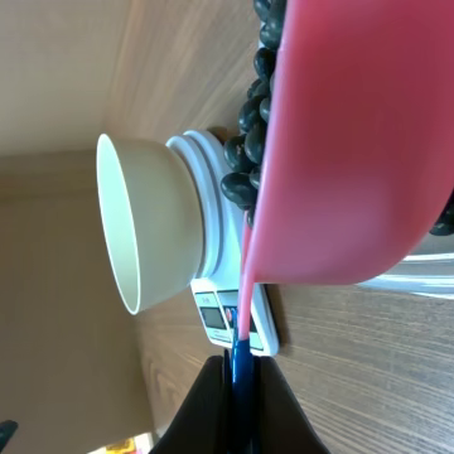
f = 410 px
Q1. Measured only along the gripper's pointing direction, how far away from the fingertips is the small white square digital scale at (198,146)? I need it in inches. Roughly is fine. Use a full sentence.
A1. The approach depth from the fingertips to the small white square digital scale at (198,146) is about 11 in.

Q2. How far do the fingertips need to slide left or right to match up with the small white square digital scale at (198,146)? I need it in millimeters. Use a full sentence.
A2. The sideways correction needed to align the end effector with the small white square digital scale at (198,146) is 42 mm left.

